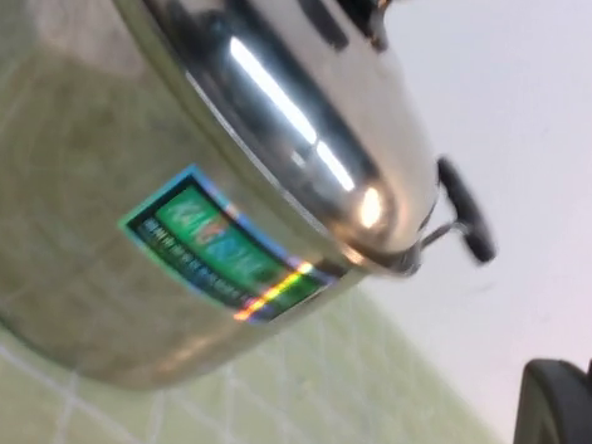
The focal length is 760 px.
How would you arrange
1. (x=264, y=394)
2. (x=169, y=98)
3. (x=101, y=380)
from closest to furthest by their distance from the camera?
(x=169, y=98)
(x=101, y=380)
(x=264, y=394)

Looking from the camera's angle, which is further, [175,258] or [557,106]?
[557,106]

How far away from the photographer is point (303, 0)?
28.4cm

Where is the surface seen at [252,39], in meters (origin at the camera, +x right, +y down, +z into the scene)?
(-0.015, -0.061, 0.253)

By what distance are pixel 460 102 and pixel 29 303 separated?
15.57 inches

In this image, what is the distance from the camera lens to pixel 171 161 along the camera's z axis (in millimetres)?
252

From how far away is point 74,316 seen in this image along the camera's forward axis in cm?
29.2

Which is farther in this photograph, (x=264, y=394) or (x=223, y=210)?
(x=264, y=394)

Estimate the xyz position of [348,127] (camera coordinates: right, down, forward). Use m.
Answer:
(0.019, -0.034, 0.275)

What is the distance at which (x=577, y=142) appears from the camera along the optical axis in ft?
2.004

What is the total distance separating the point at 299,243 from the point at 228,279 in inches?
1.27

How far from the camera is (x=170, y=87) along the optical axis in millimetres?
242

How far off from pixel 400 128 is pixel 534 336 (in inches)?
18.56

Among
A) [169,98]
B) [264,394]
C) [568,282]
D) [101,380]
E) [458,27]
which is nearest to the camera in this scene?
[169,98]

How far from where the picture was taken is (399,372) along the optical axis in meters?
0.658

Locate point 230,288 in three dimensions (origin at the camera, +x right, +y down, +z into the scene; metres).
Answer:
(-0.025, 0.025, 0.289)

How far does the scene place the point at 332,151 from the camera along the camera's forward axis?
0.877 ft

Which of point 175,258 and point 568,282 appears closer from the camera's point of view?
point 175,258

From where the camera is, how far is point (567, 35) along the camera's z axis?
0.561 m

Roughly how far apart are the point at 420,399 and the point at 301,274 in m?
0.414

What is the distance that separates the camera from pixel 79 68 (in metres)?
0.254

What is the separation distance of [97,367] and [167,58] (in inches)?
5.57

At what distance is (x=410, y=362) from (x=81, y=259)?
1.556ft
